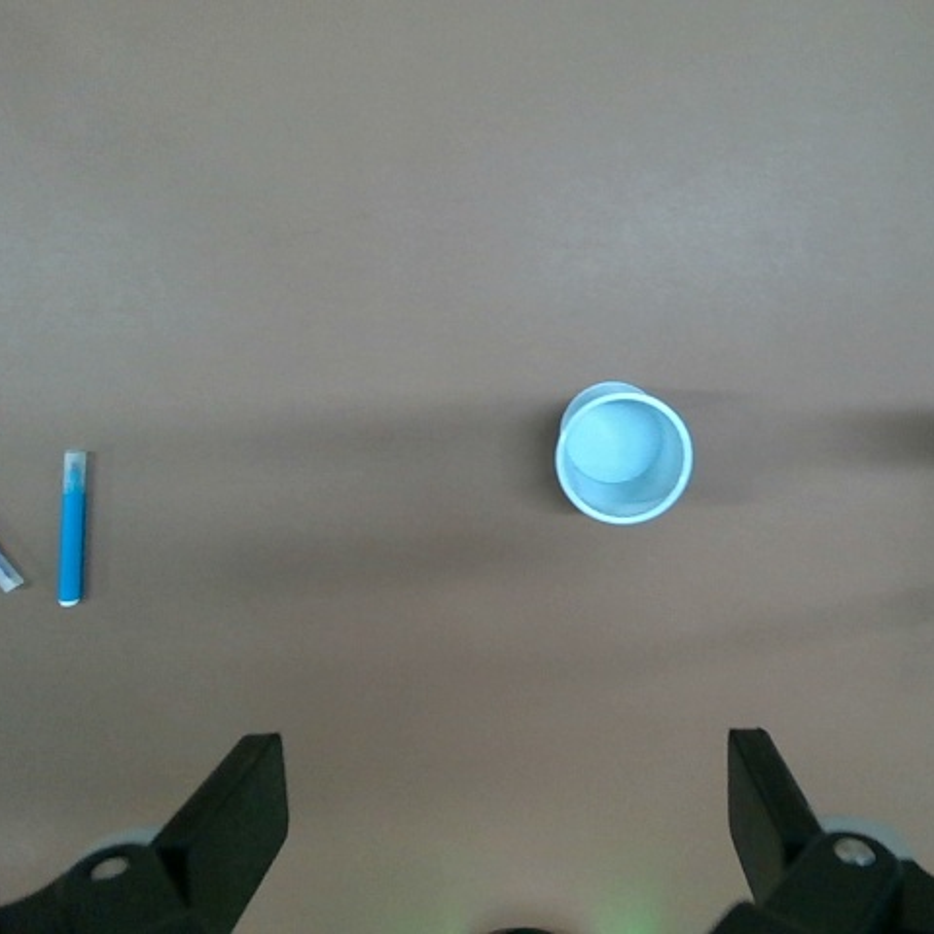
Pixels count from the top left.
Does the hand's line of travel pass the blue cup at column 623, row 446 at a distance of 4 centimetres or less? No.
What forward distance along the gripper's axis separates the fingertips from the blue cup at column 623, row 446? 43.6 centimetres.
